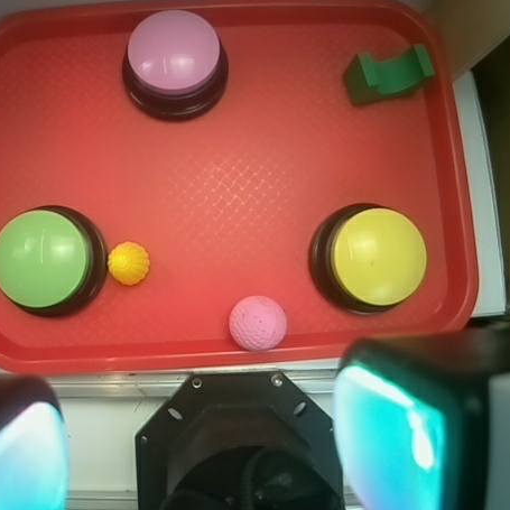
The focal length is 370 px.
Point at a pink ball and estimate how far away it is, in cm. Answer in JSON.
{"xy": [258, 323], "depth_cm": 25.9}
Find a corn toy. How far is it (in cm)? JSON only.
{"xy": [129, 265], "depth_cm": 26.6}
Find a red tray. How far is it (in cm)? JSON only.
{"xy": [198, 172], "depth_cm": 30.5}
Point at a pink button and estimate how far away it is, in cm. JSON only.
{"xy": [174, 52], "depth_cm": 28.1}
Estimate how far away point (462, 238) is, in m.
0.292
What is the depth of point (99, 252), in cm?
28.3
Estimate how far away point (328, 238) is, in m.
0.278
